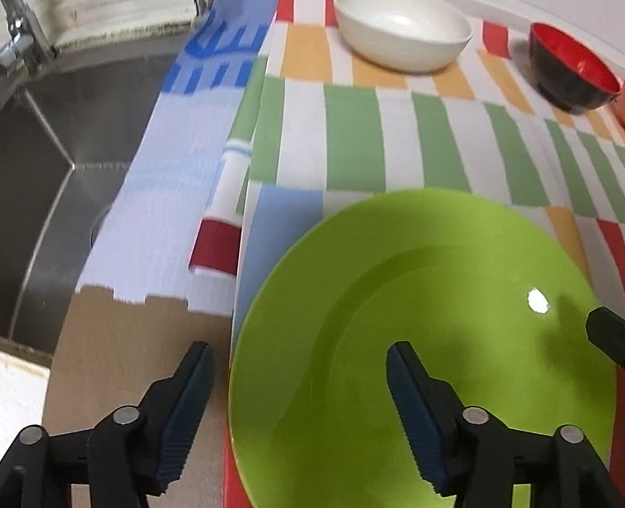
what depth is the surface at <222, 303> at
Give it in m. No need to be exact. 0.18 metres
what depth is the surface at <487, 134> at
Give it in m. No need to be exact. 0.25 metres
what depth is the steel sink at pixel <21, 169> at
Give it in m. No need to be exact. 0.36 metres
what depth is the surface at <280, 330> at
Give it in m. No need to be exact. 0.15 metres
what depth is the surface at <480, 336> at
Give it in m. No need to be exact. 0.17 metres
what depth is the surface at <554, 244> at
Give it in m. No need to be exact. 0.18 metres
